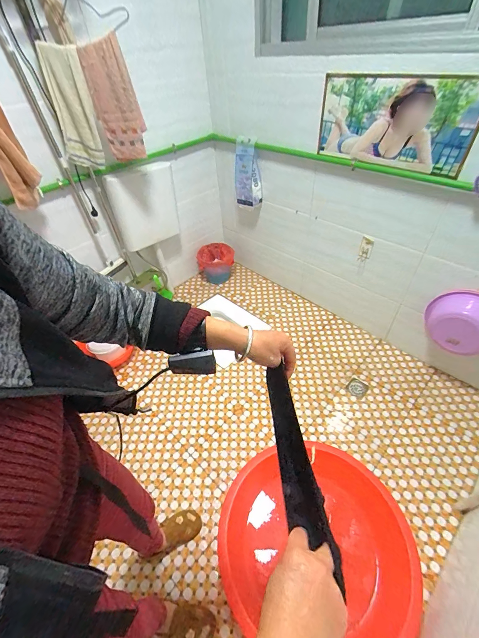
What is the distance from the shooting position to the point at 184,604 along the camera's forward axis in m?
0.907

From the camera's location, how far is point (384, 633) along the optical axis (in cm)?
78.9

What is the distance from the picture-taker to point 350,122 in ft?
3.808

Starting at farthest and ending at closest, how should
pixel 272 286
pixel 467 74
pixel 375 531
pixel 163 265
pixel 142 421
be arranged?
pixel 272 286
pixel 163 265
pixel 142 421
pixel 375 531
pixel 467 74

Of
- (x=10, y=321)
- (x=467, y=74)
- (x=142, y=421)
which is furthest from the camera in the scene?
(x=142, y=421)

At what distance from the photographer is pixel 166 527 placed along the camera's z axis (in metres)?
1.045

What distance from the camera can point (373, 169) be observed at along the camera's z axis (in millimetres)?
1193

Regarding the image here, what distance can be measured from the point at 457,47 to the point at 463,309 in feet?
2.902

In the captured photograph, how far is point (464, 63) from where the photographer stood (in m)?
0.837

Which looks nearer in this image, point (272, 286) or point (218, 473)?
point (218, 473)

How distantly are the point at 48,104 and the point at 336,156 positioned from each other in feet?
3.946

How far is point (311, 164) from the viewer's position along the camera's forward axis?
1.379 meters

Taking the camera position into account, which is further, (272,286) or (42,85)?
(272,286)

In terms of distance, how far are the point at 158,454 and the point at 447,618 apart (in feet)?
3.585

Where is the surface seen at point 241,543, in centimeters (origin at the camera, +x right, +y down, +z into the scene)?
(0.6, 80.6, 102.5)

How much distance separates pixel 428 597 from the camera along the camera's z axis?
2.992ft

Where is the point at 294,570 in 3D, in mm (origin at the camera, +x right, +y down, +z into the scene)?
(57, 261, 297)

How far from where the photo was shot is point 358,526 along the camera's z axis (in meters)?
1.039

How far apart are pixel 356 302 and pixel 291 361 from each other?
1.351m

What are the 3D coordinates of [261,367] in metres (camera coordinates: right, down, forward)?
(0.121, 0.262, 1.551)

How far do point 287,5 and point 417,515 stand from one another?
7.229 ft

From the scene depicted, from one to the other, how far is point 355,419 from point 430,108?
1267mm

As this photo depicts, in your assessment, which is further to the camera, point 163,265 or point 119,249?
point 163,265
